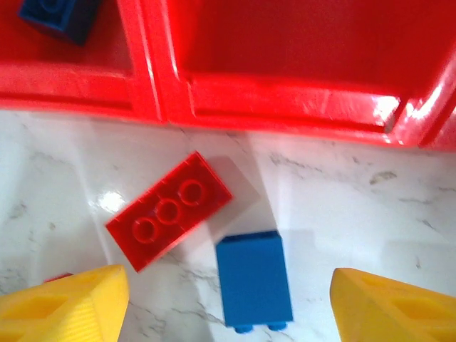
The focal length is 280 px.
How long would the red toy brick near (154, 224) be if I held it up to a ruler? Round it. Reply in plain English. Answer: Approximately 6 centimeters.
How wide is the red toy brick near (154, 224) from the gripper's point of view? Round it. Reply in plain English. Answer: 3 centimeters, roughly.
